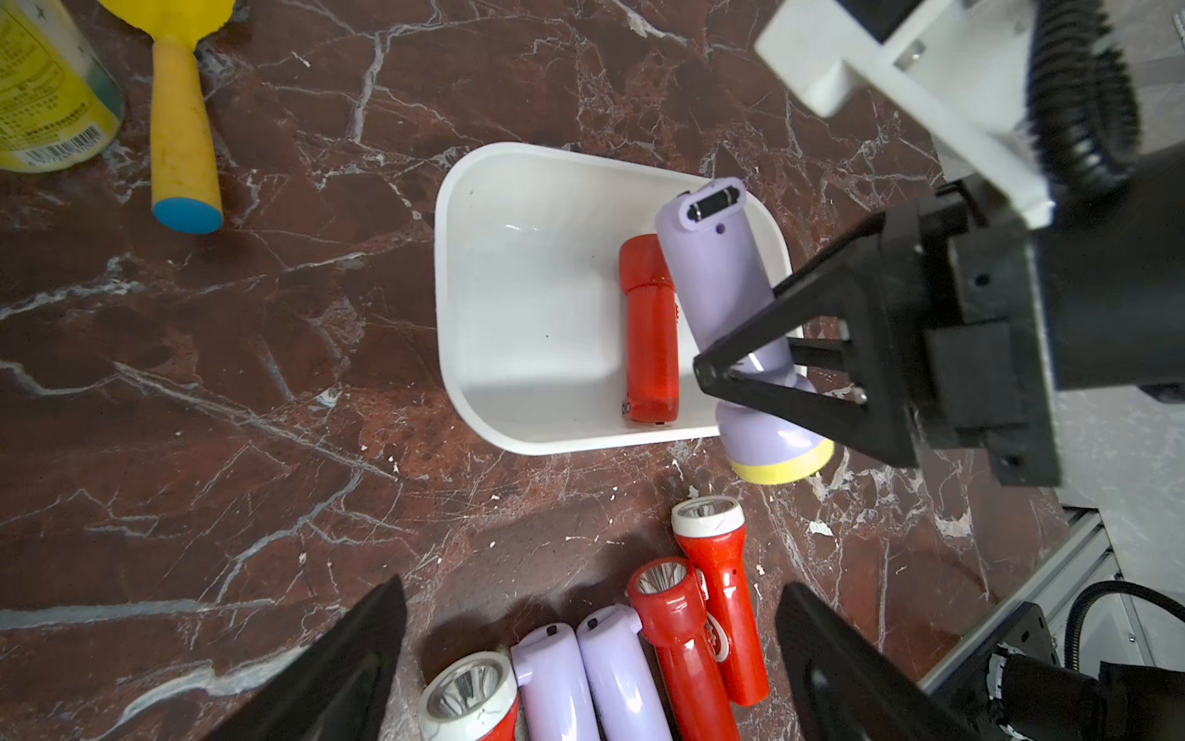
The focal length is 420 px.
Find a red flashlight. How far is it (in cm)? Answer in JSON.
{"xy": [650, 334], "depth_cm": 28.4}
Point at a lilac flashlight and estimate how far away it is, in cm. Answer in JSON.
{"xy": [718, 276], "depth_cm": 16.6}
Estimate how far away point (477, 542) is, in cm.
25.1
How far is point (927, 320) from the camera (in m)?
0.112
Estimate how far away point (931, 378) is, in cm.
11.4
